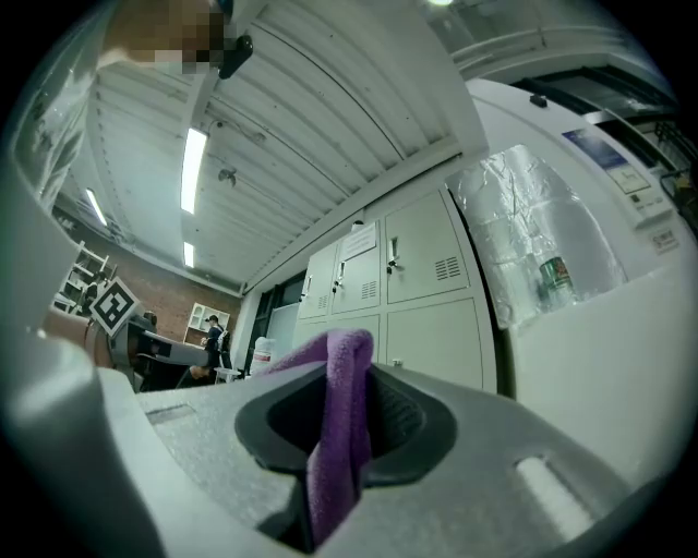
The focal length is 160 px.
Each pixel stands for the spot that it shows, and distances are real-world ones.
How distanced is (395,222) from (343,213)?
1408 mm

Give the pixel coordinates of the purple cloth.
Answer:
(340, 414)

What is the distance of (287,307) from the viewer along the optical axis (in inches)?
122.16

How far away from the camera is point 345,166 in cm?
155.5

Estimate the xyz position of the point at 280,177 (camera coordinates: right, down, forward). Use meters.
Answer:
(-0.826, -1.205, 1.689)

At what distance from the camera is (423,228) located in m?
0.566

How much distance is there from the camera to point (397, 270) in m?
0.582

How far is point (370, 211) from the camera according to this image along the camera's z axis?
1725mm

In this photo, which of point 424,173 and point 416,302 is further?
point 424,173

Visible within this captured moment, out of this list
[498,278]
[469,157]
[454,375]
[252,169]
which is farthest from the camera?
[252,169]

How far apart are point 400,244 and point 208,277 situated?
5.845 m

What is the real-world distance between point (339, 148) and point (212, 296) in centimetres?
548.0

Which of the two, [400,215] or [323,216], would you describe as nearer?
[400,215]

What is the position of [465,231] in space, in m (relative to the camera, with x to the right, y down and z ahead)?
(0.360, -0.148, 0.447)

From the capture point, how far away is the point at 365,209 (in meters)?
1.805

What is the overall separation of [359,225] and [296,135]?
1.263 m

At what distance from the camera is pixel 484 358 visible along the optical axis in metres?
0.297

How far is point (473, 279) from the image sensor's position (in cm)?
38.5
